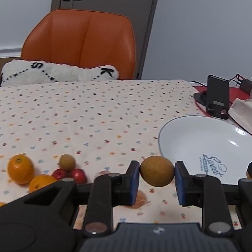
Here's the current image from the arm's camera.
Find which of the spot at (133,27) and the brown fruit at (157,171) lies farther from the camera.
I'd go with the spot at (133,27).
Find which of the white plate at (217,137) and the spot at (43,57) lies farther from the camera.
I'd go with the spot at (43,57).
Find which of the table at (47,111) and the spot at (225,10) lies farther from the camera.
I'd go with the spot at (225,10).
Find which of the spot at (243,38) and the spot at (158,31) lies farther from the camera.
I'd go with the spot at (158,31).
